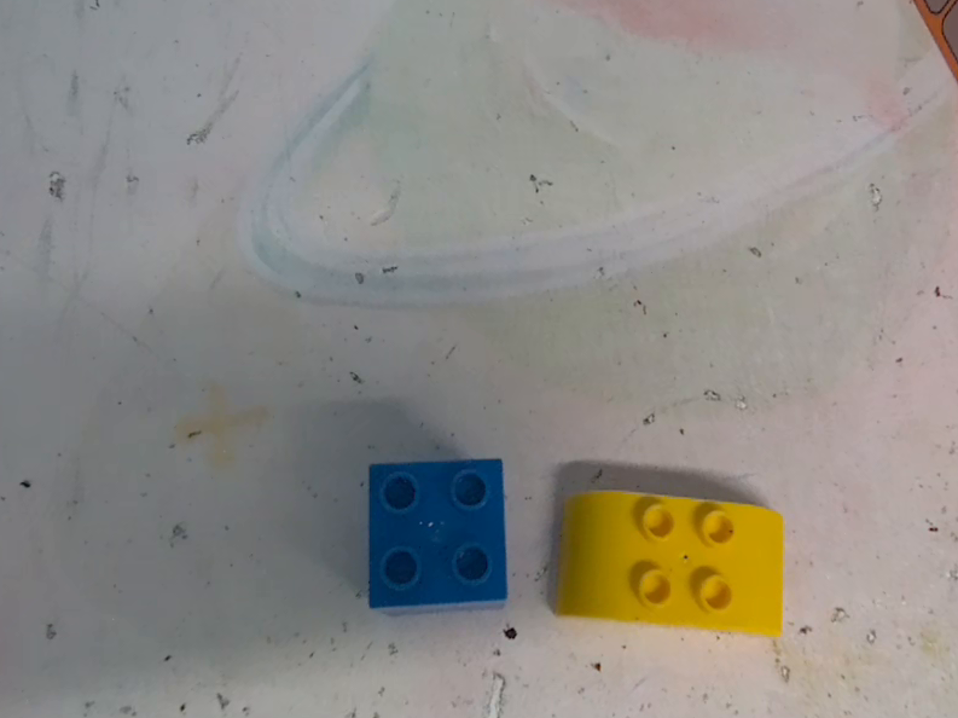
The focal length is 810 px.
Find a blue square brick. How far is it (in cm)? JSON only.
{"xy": [435, 532], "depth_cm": 18.9}
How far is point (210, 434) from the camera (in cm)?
23.0
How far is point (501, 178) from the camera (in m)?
0.26
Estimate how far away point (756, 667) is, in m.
0.23
